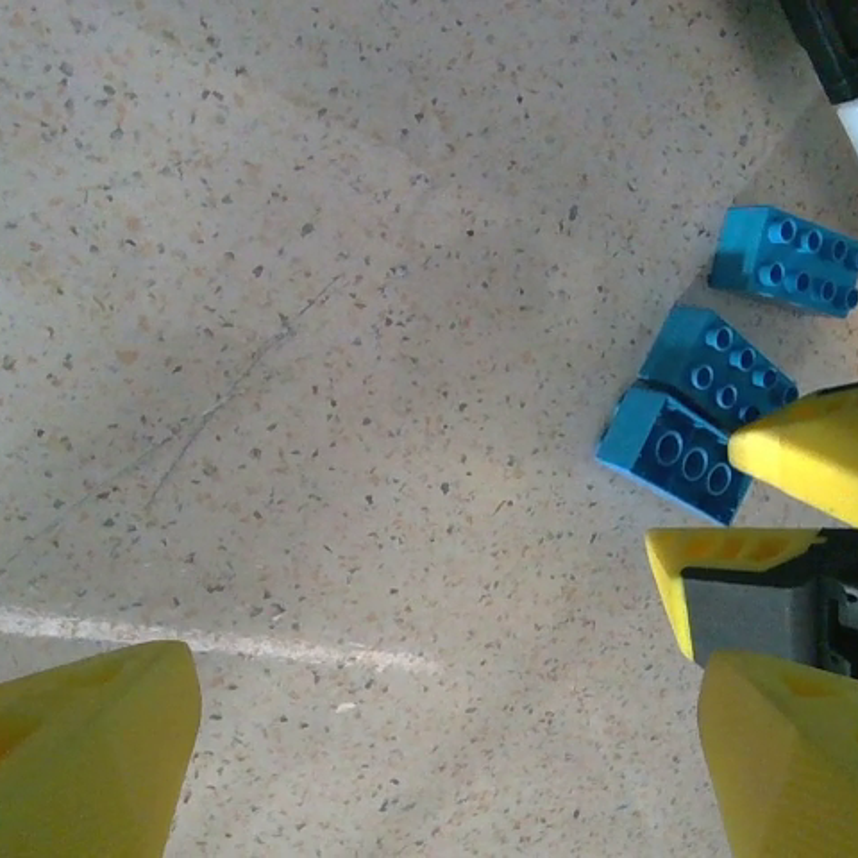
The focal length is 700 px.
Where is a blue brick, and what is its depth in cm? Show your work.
Pixel: (773, 254)
Endpoints: (781, 301), (802, 218)
Span in the image = sqrt((802 - 781)^2 + (301 - 218)^2) = 86 px
Actual span ≈ 3.2 cm
Distance from the camera = focal length * actual span / span in the image = 700 * 3.2 / 86 = 26.0 cm
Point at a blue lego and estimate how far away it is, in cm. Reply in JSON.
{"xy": [701, 361], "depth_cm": 25.7}
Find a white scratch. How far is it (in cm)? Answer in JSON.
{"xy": [2, 621], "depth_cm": 18.8}
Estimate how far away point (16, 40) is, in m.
0.163
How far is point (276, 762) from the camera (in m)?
0.236
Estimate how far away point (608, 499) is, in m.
0.277
